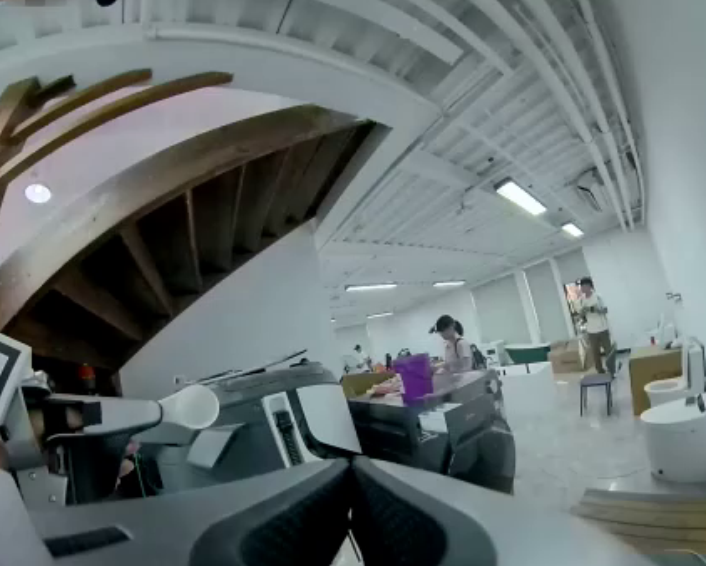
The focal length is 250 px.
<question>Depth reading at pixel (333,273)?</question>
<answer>Approximately 4.48 meters.</answer>
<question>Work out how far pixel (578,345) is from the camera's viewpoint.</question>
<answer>Approximately 3.85 meters.</answer>
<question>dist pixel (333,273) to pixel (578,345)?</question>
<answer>Approximately 4.97 meters.</answer>
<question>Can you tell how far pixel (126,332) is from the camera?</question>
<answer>Approximately 1.29 meters.</answer>
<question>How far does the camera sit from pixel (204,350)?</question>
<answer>Approximately 1.72 meters.</answer>
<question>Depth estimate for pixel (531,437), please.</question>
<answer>Approximately 2.15 meters.</answer>
